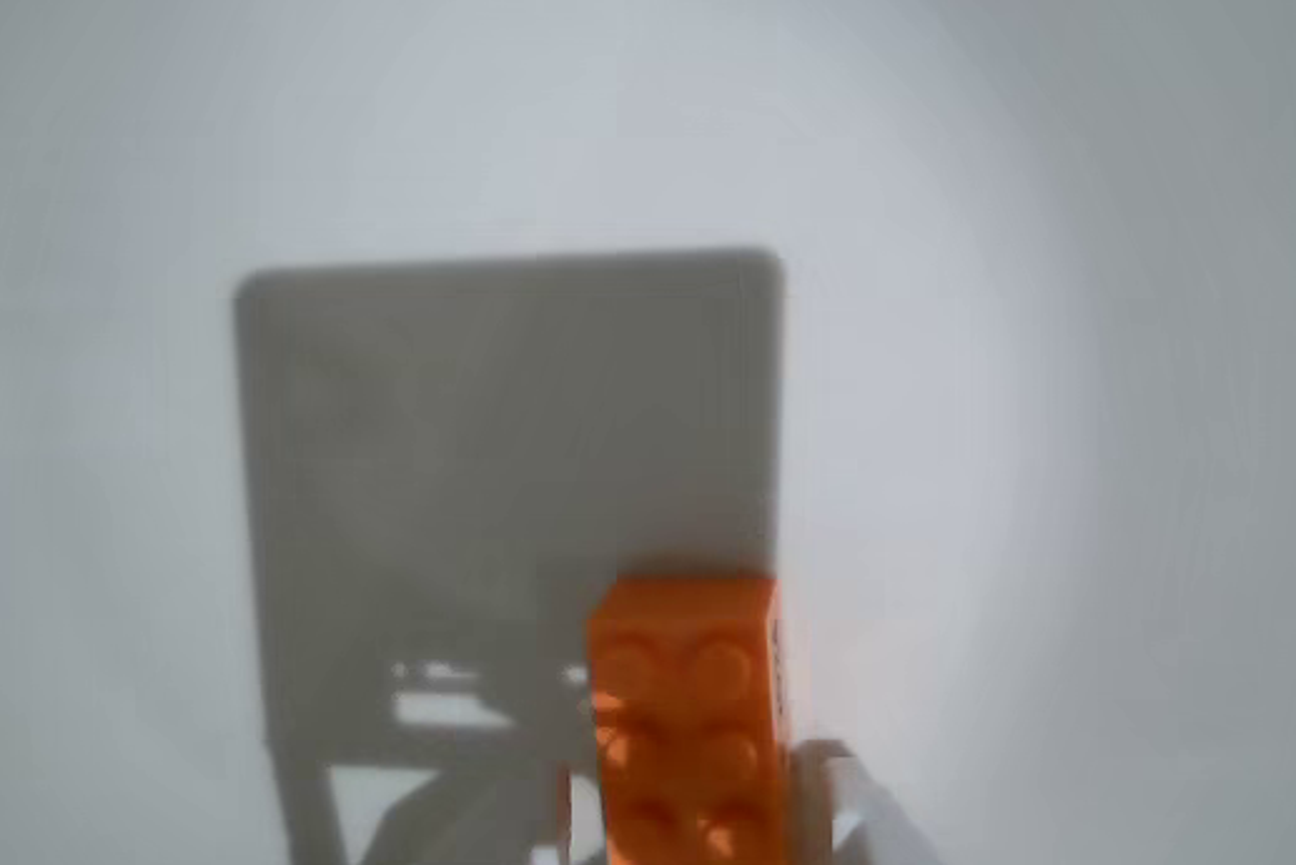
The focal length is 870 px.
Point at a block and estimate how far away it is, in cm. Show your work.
Location: (685, 658)
Opposite edges: (600, 774), (785, 759)
Size in the image = √((785 − 600)² + (774 − 759)²) = 186 px
Real size ≈ 1.9 cm
Distance from the camera = focal length × real size ÷ size in the image = 870 × 1.9 ÷ 186 = 8.9 cm
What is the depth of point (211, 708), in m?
0.115
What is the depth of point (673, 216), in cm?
10.0
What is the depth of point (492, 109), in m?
0.103
